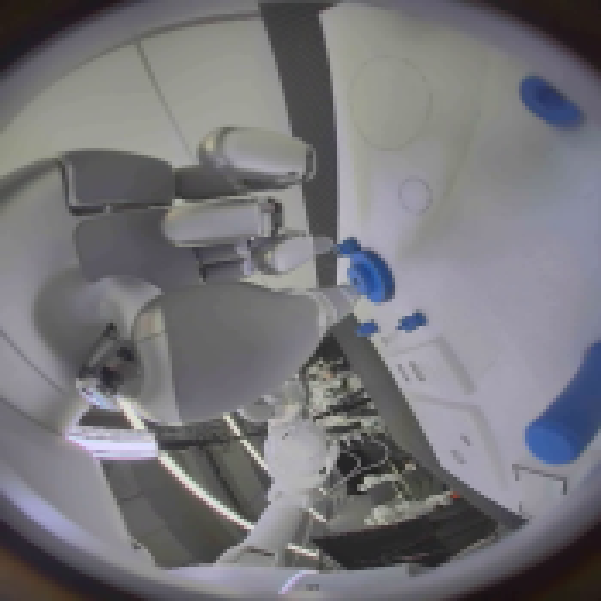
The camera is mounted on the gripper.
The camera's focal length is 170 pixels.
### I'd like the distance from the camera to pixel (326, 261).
Maybe 35.2 cm.

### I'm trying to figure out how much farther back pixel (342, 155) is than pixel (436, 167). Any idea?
Just about 6.3 cm.

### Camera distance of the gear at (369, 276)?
Approximately 16.6 cm.

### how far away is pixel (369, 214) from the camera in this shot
About 13.9 cm.

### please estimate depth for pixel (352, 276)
It's about 18.2 cm away.

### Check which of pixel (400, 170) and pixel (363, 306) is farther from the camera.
Pixel (363, 306) is further.

